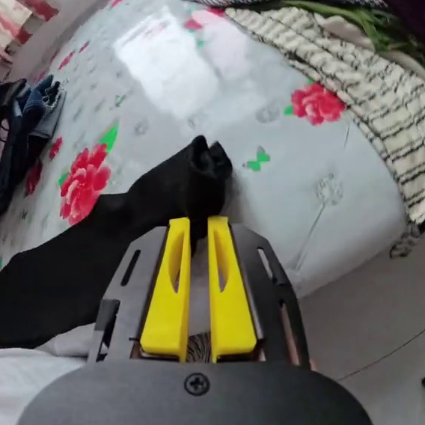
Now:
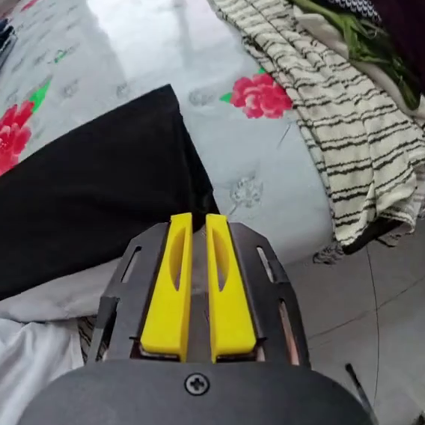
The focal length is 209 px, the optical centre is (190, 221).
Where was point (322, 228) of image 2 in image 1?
[397, 212]
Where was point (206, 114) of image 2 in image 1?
[275, 129]
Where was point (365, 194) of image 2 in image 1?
out of view
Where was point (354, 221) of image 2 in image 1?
[422, 198]
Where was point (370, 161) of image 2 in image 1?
[421, 140]
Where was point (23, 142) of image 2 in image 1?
[103, 180]
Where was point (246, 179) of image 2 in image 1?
[327, 179]
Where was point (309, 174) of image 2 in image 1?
[376, 164]
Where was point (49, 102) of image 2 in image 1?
[122, 141]
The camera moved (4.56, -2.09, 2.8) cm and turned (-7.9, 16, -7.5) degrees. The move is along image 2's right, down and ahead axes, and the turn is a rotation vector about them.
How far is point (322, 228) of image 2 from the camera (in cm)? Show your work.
Same point in image 1: (397, 212)
Lens distortion: too large to triangulate
Depth by eye ≈ 22.3 cm
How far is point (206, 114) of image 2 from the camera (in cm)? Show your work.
Same point in image 1: (275, 129)
Lens distortion: too large to triangulate
Depth by eye ≈ 25.8 cm
